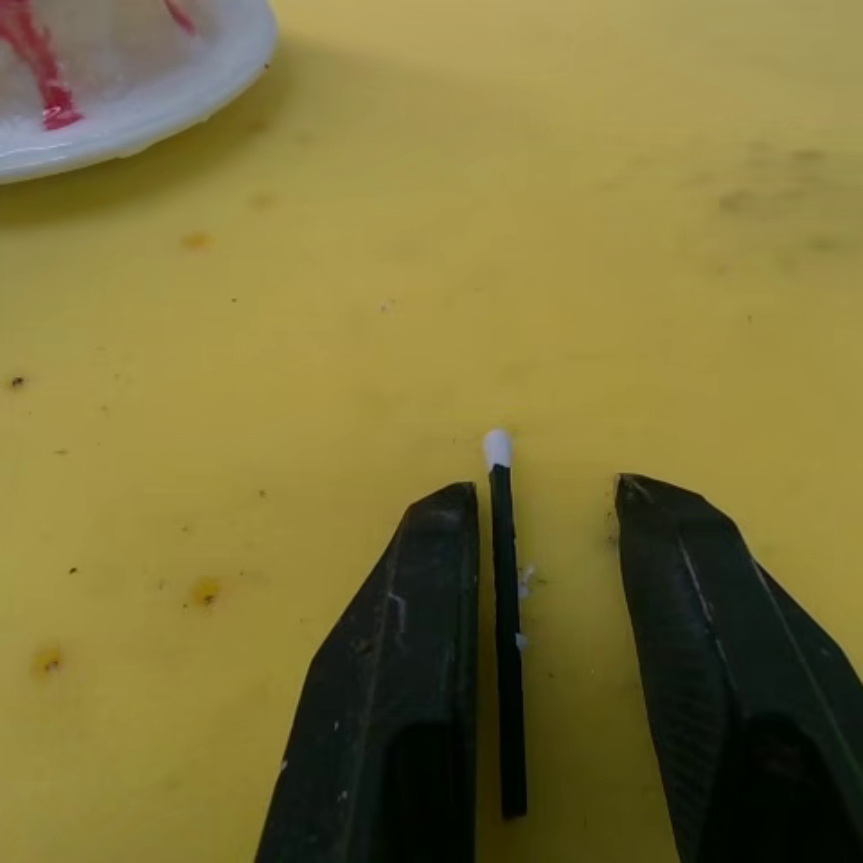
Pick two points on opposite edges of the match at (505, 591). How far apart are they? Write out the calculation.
True size: about 5.4 cm
Edge pixels: (498, 428), (516, 816)
Apparent size = sqrt((516 - 498)^2 + (816 - 428)^2) = 388 px
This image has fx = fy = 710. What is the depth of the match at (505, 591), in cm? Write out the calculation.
Depth = focal length * true size / apparent size = 710 * 5.4 / 388 = 9.9 cm
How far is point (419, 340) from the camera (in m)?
0.125
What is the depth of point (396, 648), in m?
0.066
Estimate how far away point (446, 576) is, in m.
0.076
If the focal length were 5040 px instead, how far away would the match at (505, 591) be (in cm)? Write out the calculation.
Depth = focal length * true size / apparent size = 5040 * 5.4 / 388 = 70.1 cm
